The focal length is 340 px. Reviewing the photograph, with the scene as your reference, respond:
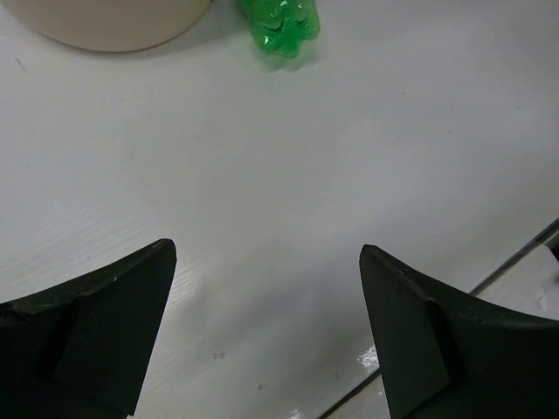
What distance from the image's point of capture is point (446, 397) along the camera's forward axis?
0.074m

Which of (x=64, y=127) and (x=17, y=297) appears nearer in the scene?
(x=17, y=297)

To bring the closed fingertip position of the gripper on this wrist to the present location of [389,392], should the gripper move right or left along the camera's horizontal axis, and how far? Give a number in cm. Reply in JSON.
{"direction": "right", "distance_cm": 4.2}

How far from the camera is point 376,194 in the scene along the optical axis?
12.57 inches

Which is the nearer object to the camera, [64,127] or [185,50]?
[64,127]

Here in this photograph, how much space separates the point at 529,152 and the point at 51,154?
463 millimetres

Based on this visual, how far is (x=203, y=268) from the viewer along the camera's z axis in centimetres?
27.5

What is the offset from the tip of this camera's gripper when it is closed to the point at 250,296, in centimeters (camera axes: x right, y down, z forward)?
(-1.7, 5.1, 12.6)

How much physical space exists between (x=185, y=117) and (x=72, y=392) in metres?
0.261

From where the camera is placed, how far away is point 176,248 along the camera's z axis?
0.275 meters

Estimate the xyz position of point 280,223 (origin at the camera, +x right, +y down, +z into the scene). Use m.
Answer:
(0.001, 0.010, 0.296)

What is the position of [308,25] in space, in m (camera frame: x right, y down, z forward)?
(0.025, -0.161, 0.293)

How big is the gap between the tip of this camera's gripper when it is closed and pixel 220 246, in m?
0.139

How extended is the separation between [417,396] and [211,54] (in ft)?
1.069

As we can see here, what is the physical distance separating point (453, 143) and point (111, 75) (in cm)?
33.6

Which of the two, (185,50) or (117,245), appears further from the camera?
(185,50)

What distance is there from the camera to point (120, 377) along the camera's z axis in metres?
0.102

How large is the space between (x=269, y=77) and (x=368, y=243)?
0.183 metres

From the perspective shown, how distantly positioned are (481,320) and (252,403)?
9.21 inches

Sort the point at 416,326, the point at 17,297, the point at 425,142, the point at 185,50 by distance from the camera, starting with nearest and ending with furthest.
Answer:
the point at 416,326
the point at 17,297
the point at 185,50
the point at 425,142

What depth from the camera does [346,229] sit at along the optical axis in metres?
0.305

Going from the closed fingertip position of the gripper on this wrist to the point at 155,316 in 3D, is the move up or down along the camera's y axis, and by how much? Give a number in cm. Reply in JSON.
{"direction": "down", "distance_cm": 2.3}

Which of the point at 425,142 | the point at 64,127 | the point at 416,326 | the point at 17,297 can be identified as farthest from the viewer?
the point at 425,142

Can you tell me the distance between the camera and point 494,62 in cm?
39.0

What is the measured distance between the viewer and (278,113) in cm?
32.2

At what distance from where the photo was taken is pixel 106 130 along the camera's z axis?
0.947 ft

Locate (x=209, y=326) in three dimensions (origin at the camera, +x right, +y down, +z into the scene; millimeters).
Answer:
(-54, 88, 265)
